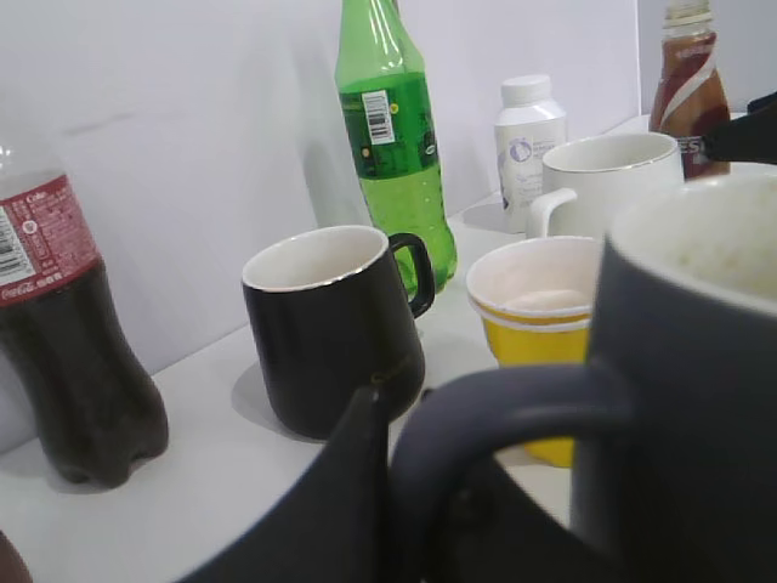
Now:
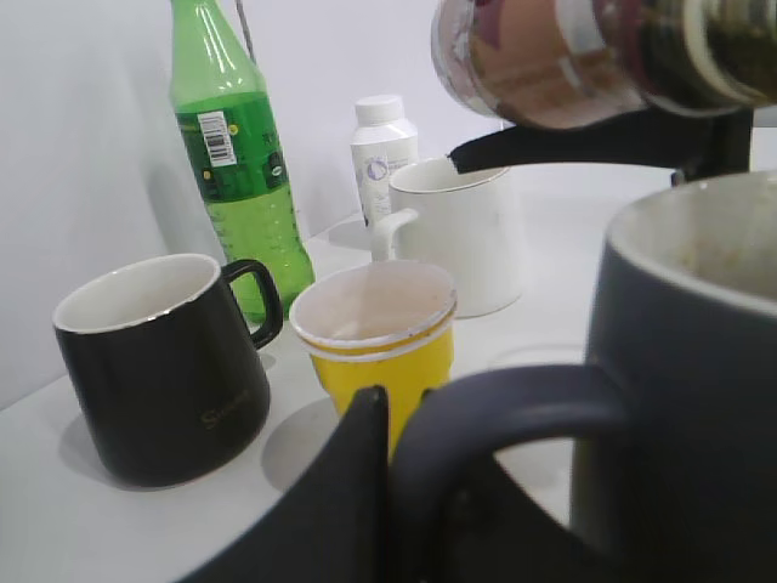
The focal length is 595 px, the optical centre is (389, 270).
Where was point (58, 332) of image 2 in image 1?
[246, 288]
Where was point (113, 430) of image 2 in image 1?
[290, 382]
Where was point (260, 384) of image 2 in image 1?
[417, 352]
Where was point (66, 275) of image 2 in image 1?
[234, 243]
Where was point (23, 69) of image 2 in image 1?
[207, 53]
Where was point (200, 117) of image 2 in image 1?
[365, 96]
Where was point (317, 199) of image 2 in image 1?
[453, 181]
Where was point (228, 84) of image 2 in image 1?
[391, 64]
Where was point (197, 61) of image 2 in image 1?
[363, 42]
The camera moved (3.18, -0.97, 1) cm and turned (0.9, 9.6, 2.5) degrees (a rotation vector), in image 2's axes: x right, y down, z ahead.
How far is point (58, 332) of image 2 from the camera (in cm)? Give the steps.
Same point in image 1: (246, 288)
Lens distortion: small
With the camera's turn undone = (246, 288) rotated by (-0.9, -9.6, -2.5) degrees = (136, 308)
Disparity in x = 136 - 58 = 78 px
Pixels from centre = 136 - 389 = -253 px
Depth = (focal length × move right - pixels from centre × move ahead) / disparity = (595 × 3.18 - (-253) × 1) / 78 = (1892.1 - (-253)) / 78 = 2145.1 / 78 = 27.5 cm
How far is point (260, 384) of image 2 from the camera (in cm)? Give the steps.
Same point in image 1: (417, 352)
Lens distortion: small
With the camera's turn undone = (417, 352) rotated by (-0.9, -9.6, -2.5) degrees = (321, 363)
Disparity in x = 321 - 260 = 61 px
Pixels from centre = 321 - 389 = -68 px
Depth = (focal length × move right - pixels from centre × move ahead) / disparity = (595 × 3.18 - (-68) × 1) / 61 = (1892.1 - (-68)) / 61 = 1960.1 / 61 = 32.1 cm
